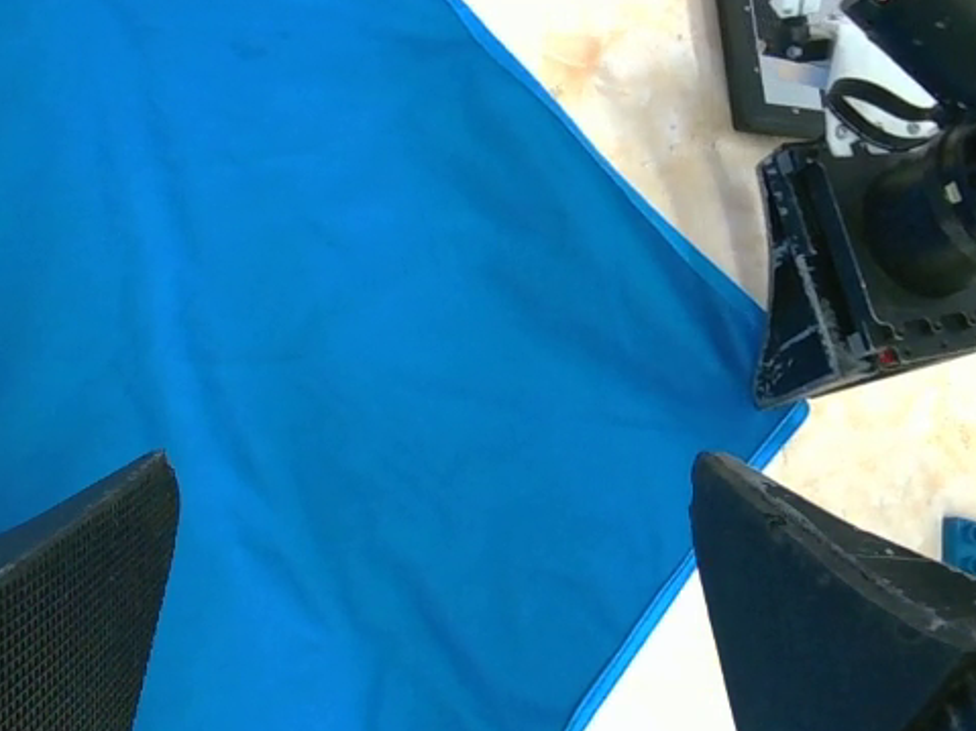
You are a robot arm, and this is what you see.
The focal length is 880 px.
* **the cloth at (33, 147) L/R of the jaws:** Left.
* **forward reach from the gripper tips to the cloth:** 21 cm.
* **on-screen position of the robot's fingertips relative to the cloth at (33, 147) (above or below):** Below.
